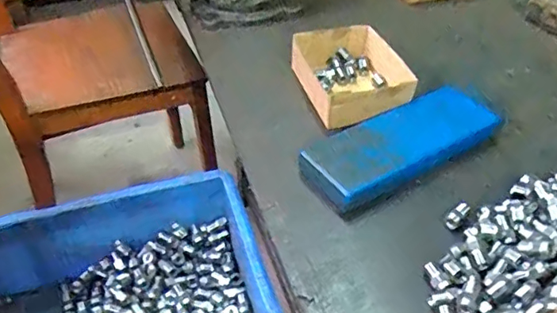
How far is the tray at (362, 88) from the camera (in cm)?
69.8
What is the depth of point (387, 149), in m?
0.59
